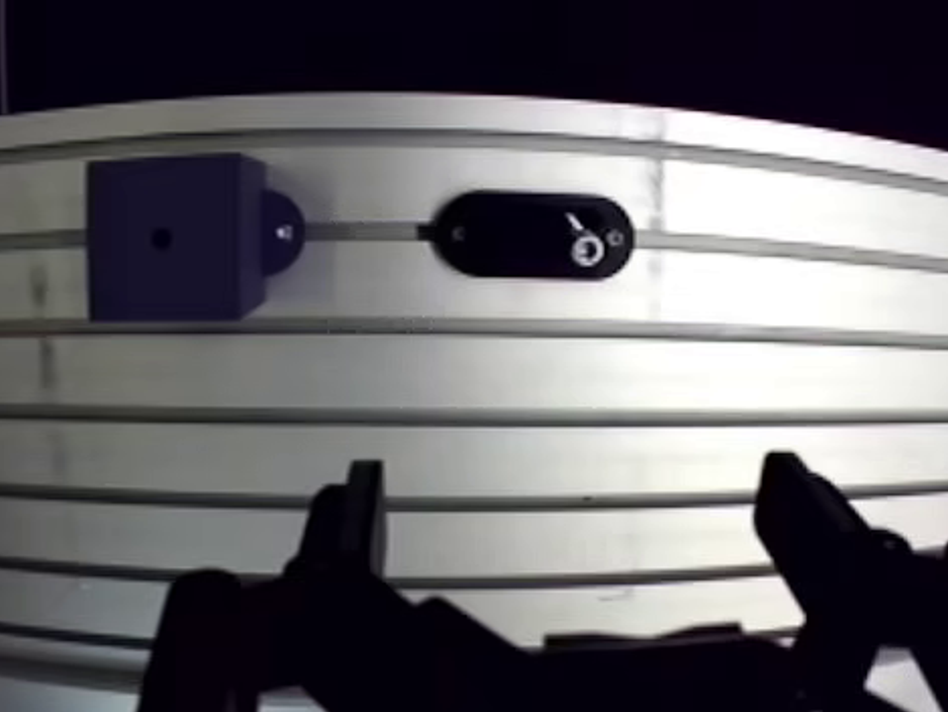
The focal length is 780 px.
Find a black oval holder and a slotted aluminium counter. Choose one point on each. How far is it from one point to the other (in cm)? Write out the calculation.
Black oval holder: at (496, 231), depth ≈ 39.2 cm
Slotted aluminium counter: at (476, 375), depth ≈ 42.0 cm
Difference in the image plane ≈ 7.4 cm
Depth difference = 42.0 - 39.2 = 2.8 cm
Distance = √(difference in the image plane² + depth difference²) = √(7.4² + 2.8²) = 7.9 cm
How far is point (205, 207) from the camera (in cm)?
32.7
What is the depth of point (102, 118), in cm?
38.2
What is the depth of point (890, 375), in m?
0.431
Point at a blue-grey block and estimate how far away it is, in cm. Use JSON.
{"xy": [172, 239], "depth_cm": 33.0}
